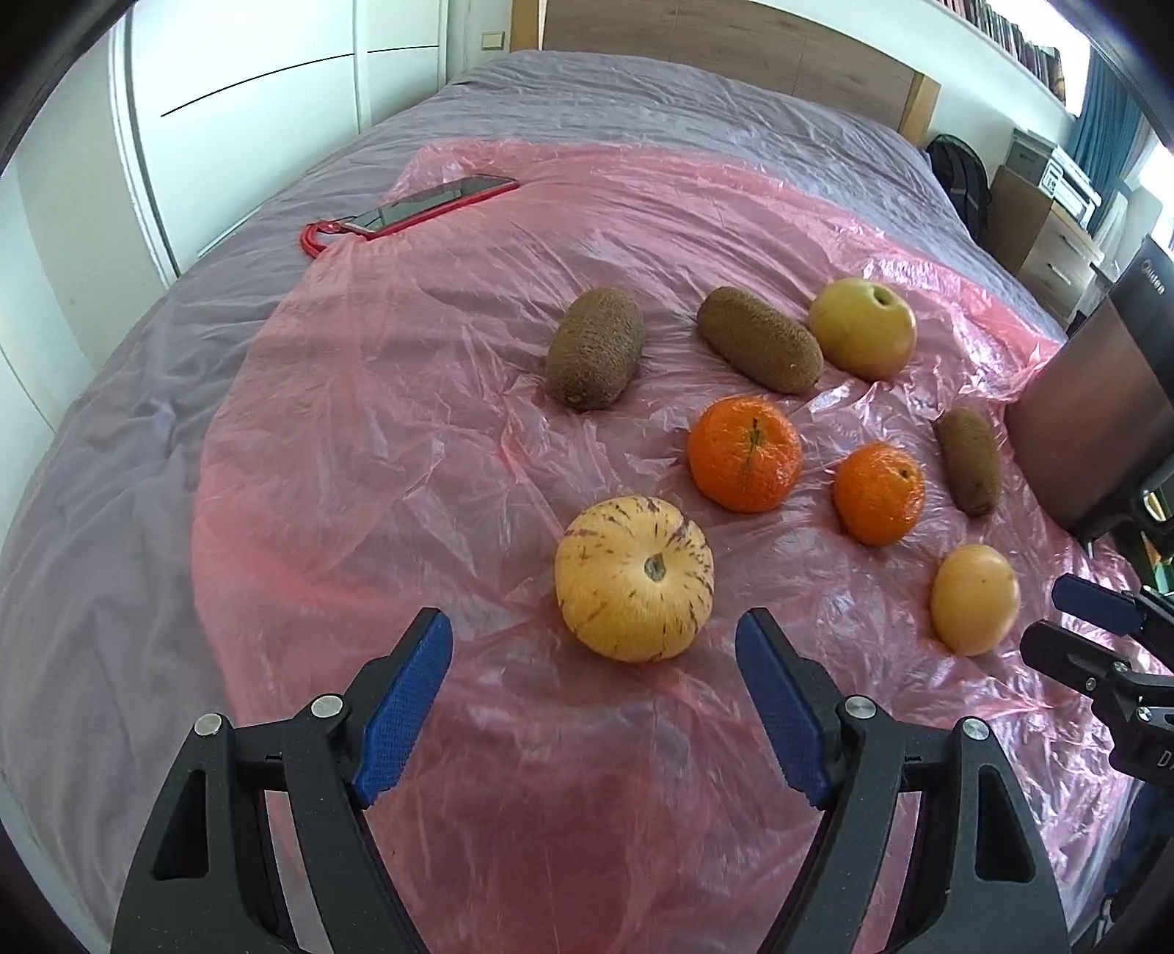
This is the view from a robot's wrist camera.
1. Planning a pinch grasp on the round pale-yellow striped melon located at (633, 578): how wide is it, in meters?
That'd be about 0.049 m.
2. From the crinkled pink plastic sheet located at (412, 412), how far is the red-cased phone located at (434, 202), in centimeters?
Somewhere around 27.5 cm.
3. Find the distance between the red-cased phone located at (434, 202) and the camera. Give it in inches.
Estimated at 12.7 in.
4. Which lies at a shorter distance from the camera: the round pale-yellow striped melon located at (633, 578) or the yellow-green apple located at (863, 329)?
That's the round pale-yellow striped melon.
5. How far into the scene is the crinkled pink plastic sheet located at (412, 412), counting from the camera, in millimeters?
Its depth is about 177 mm.
